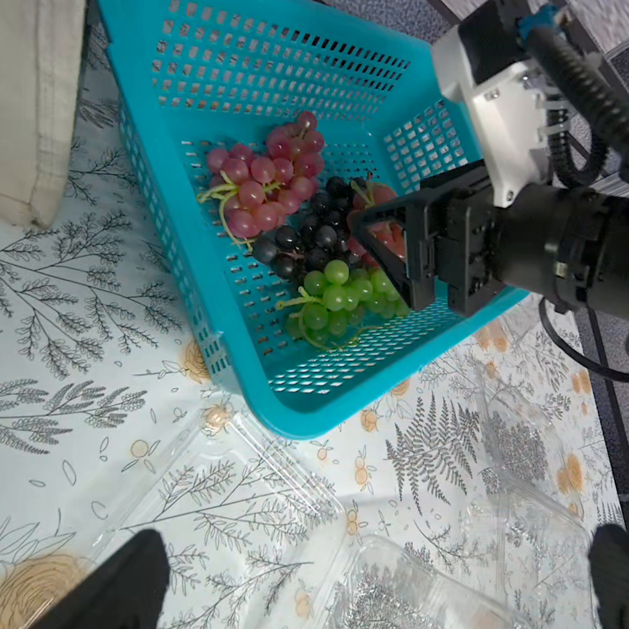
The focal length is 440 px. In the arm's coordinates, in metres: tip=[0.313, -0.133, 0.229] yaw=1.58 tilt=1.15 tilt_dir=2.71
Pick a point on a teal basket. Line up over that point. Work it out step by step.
Teal basket: pixel (226, 52)
Spot straight below the gripper: (100, 551)
Offset right in the picture ~ -0.016 m (as if seen from straight overhead; perspective puts the point's pixel right of the landing spot)
Offset up in the picture ~ 0.292 m
Picture right, in the arm's axes = (cos(yaw), sin(yaw)) = (cos(1.58), sin(1.58)) = (-0.009, 1.000)
Picture up, in the arm's axes = (-sin(yaw), cos(yaw)) = (-1.000, -0.009)
Move = offset right * picture right + offset up * picture up = -0.016 * (-0.009, 1.000) + 0.292 * (-1.000, -0.009) = (-0.292, -0.019) m
Goal = tip + move = (0.313, -0.133) + (-0.292, -0.019) = (0.021, -0.152) m
Length of the move = sqrt((-0.292)**2 + (-0.019)**2) = 0.293 m
Lined up already (within 0.02 m)? 0.293 >= 0.02, so no
